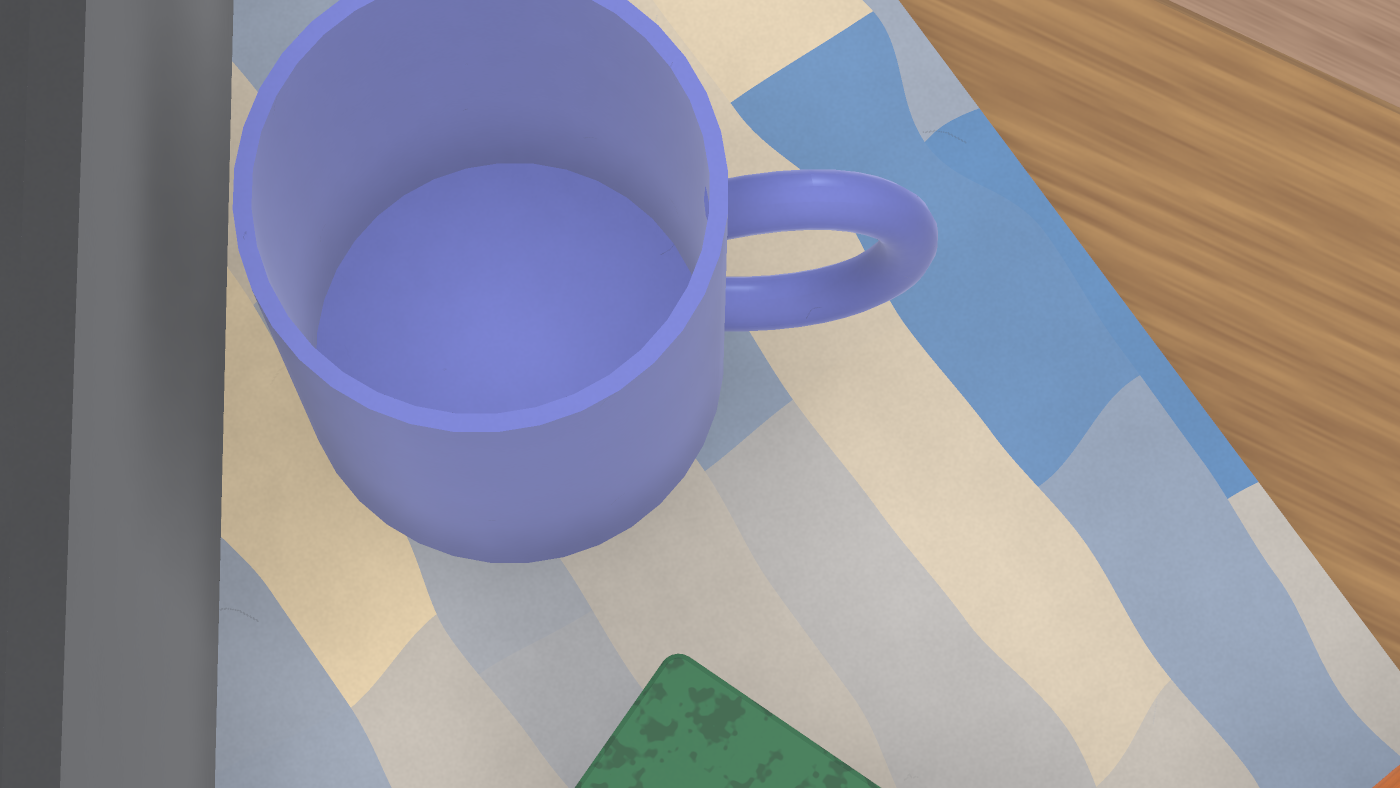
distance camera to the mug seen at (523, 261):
71.7 cm.
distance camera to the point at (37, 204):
54.7 cm.
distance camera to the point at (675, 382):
63.3 cm.
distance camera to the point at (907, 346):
71.8 cm.
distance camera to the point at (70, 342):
54.3 cm.
